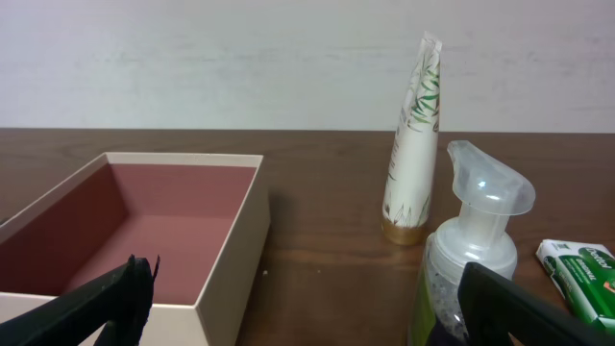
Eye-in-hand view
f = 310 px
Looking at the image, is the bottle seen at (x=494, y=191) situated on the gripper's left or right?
right
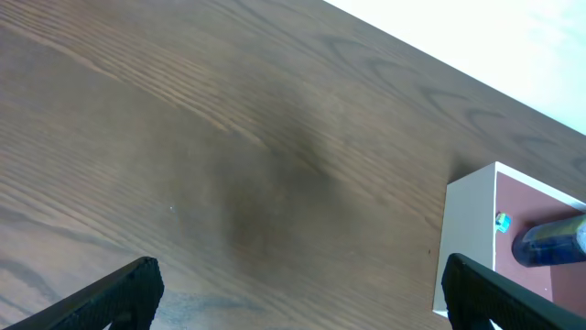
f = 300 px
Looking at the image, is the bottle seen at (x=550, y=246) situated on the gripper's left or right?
right
